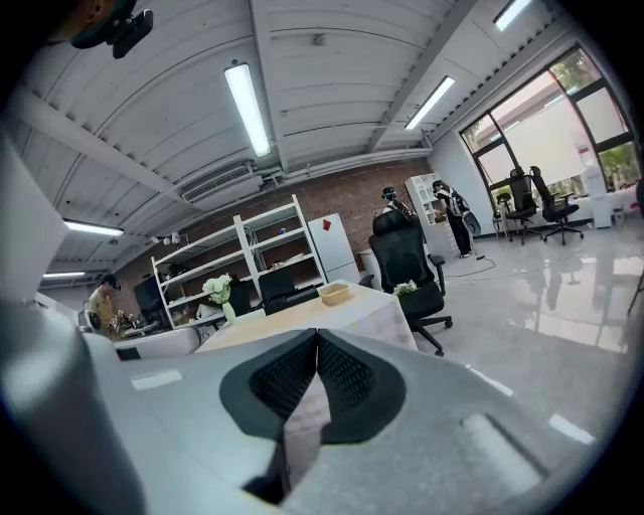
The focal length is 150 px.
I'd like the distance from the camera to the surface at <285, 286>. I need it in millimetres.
1941 mm
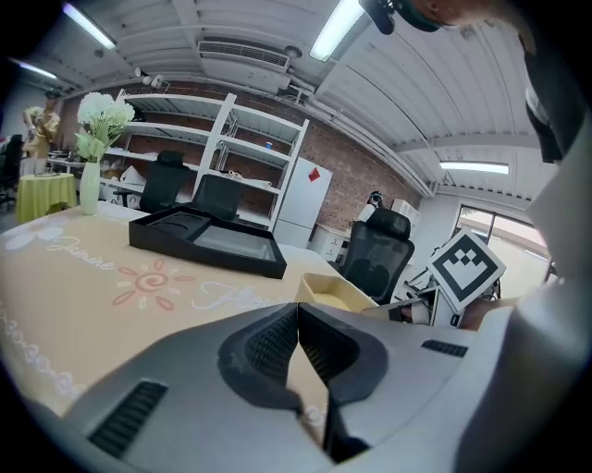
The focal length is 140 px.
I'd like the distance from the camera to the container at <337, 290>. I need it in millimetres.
252 mm
